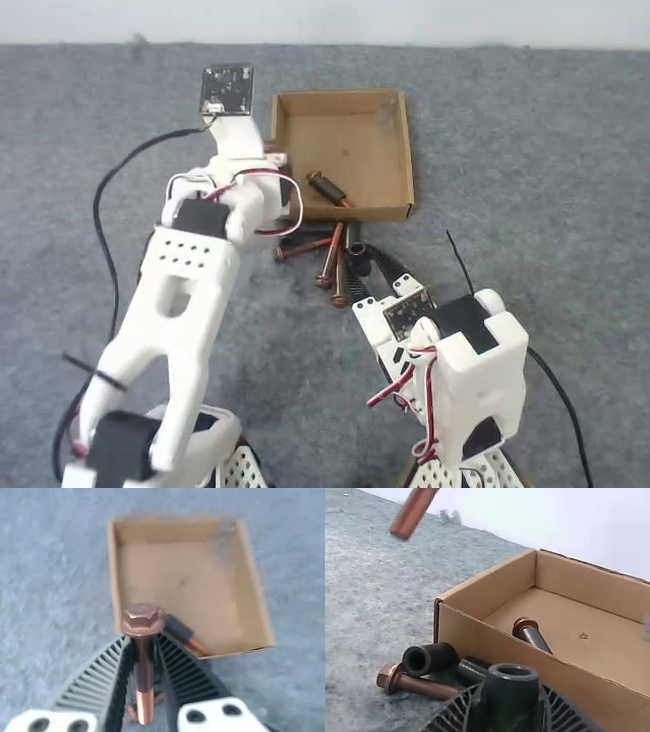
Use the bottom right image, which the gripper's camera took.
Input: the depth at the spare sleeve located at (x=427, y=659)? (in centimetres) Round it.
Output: From where the picture was taken, the spare sleeve located at (x=427, y=659) is about 19 cm away.
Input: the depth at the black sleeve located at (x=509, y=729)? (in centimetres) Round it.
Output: From where the picture was taken, the black sleeve located at (x=509, y=729) is about 11 cm away.
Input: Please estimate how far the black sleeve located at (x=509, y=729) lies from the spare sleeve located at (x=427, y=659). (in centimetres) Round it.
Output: The distance of the black sleeve located at (x=509, y=729) from the spare sleeve located at (x=427, y=659) is about 10 cm.
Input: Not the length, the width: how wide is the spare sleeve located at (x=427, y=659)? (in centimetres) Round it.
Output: To fit around the spare sleeve located at (x=427, y=659), the fingers should spread 2 cm.
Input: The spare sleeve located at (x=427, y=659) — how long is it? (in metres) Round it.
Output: The length of the spare sleeve located at (x=427, y=659) is about 0.04 m.
